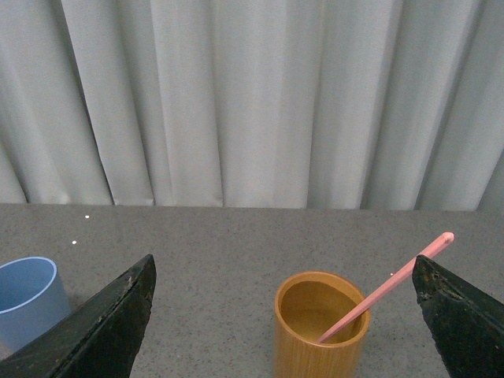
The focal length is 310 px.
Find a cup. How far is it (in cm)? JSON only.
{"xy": [312, 299], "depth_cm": 32.0}
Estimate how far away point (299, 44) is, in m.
0.48
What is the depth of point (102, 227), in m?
0.57
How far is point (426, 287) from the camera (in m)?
0.09
